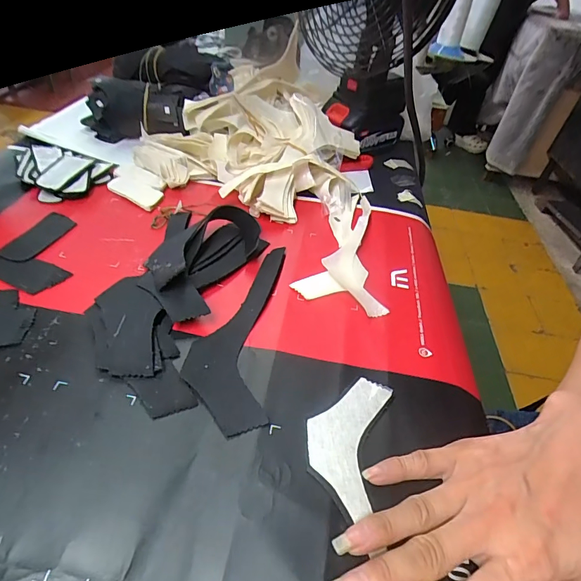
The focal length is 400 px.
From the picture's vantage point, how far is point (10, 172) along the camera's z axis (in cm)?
42.9

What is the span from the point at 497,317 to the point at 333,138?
47.26 inches

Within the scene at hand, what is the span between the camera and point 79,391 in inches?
10.08

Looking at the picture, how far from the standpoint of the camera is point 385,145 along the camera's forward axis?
1.856ft

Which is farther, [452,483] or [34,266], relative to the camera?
[34,266]

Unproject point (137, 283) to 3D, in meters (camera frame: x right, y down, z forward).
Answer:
(-0.123, -0.005, 0.321)

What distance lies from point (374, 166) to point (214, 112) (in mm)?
222

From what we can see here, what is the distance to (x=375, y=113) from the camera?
521mm

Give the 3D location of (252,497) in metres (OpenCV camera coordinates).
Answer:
(-0.021, 0.116, 0.222)

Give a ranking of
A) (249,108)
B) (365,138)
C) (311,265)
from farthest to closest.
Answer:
(365,138) > (249,108) > (311,265)

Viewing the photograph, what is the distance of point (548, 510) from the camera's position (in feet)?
0.66

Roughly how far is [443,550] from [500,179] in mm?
2325

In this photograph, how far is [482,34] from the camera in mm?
768

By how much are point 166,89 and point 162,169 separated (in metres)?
0.16

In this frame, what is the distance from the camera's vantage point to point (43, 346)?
0.914 feet

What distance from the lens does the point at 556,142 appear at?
73.30 inches

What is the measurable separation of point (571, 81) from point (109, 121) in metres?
2.03

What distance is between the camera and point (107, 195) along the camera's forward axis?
1.392 feet

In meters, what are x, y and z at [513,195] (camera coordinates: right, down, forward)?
(1.171, -0.502, 2.094)

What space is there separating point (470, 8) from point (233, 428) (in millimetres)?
789

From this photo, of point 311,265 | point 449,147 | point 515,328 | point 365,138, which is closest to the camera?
point 311,265

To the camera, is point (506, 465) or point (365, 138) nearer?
point (506, 465)

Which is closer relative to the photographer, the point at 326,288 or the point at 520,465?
the point at 520,465
